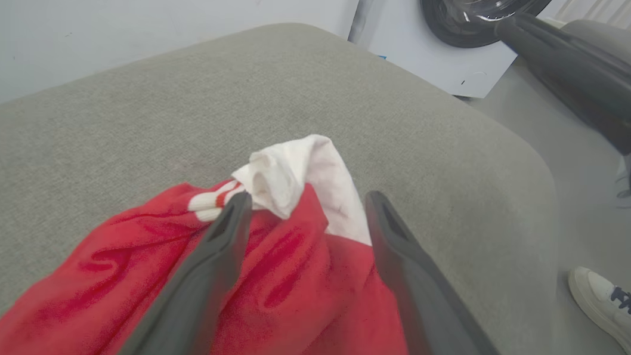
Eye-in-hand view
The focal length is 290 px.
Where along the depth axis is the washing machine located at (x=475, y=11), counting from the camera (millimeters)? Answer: It's about 878 millimeters away.
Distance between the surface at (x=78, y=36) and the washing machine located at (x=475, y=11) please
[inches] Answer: I get 40 inches.
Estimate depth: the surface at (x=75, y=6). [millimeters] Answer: Approximately 365 millimeters.
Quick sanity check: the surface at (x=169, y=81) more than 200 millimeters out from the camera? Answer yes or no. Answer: yes
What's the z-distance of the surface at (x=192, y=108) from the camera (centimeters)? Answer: Looks like 28 centimeters.
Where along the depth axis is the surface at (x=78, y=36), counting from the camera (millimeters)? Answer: Roughly 387 millimeters.
